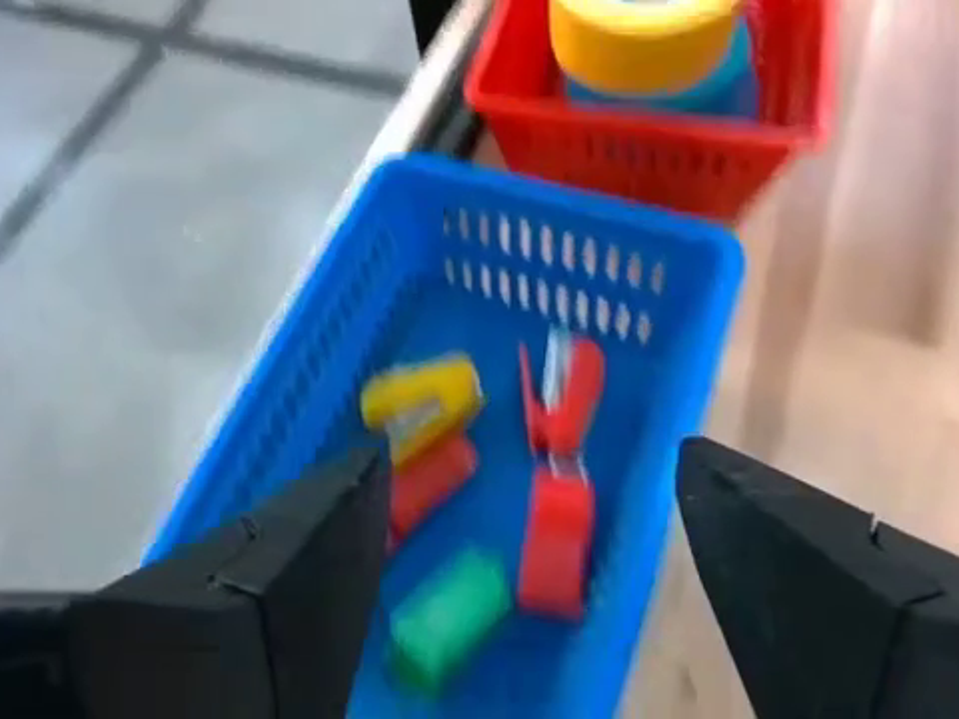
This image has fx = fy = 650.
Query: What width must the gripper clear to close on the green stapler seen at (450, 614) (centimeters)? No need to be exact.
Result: 2 centimeters.
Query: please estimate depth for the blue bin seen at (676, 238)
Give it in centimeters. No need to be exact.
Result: 17 centimeters.
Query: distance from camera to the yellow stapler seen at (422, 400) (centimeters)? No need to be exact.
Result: 20 centimeters.
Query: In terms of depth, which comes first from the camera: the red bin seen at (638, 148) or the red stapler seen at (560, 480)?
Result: The red stapler.
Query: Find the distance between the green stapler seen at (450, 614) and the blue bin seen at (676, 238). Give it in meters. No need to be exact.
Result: 0.12 meters.
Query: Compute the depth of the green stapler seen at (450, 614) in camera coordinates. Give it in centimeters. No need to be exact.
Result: 17 centimeters.
